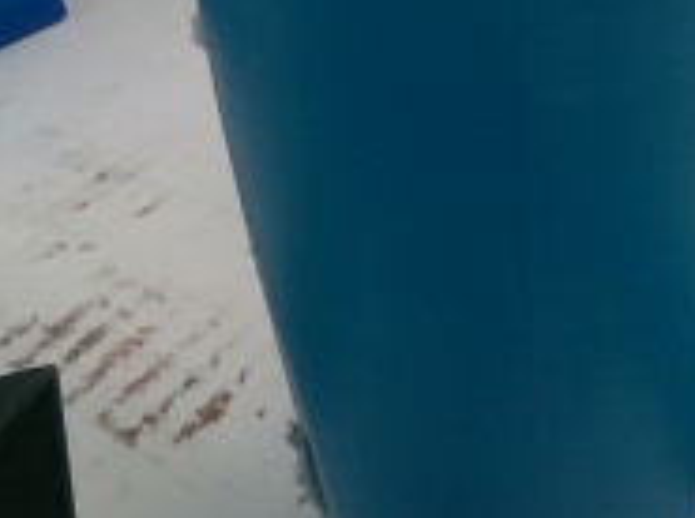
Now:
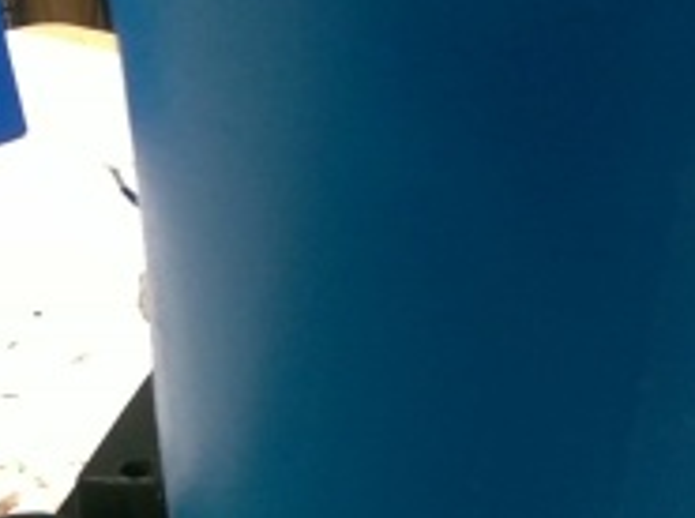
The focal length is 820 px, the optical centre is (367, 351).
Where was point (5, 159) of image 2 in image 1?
[51, 42]
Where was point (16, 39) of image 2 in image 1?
out of view
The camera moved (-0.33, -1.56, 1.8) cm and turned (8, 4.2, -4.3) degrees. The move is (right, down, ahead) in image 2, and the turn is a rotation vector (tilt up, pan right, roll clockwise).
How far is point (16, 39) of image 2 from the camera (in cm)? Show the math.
Same point in image 1: out of view, so can't triangulate
Depth ~ 56.7 cm
